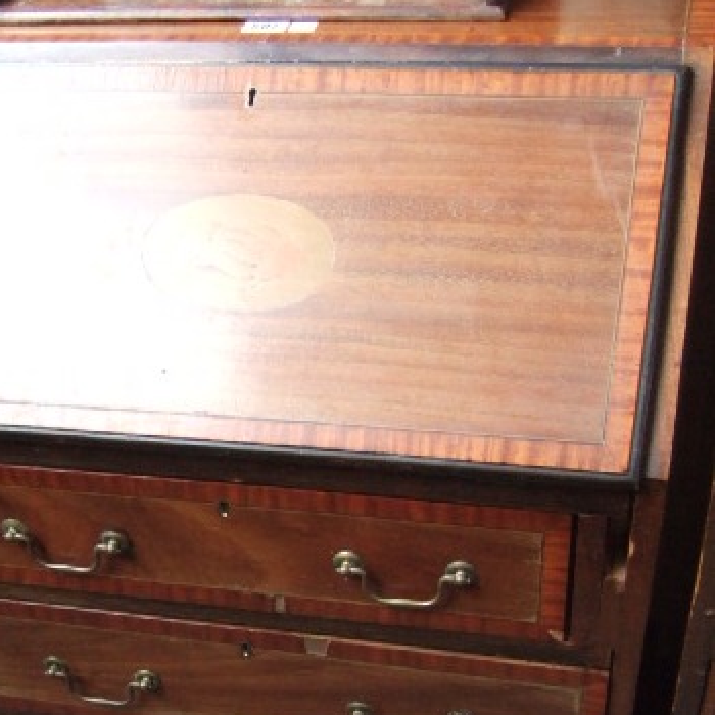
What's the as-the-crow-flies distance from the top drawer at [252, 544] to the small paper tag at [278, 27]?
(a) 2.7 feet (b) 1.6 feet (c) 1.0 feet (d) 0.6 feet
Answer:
b
